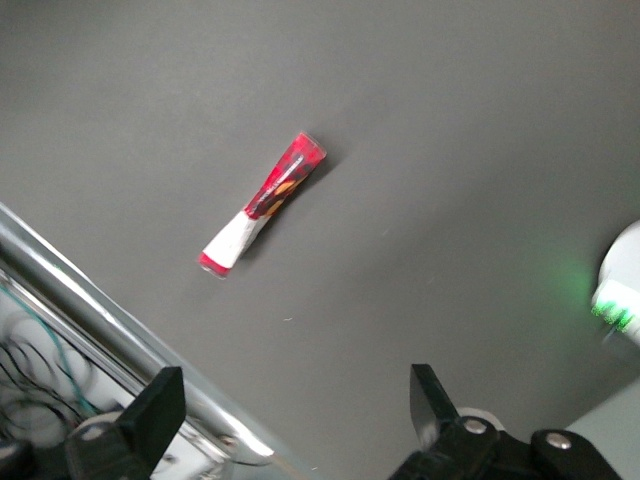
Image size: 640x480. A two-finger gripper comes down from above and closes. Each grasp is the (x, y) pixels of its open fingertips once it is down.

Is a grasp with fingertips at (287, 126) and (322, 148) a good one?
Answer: No

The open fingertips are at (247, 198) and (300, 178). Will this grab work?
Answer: No

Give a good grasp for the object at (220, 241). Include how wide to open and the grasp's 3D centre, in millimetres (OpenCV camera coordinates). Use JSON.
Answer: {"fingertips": [[244, 194], [274, 218]], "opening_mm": 50, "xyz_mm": [-82, -50, 503]}

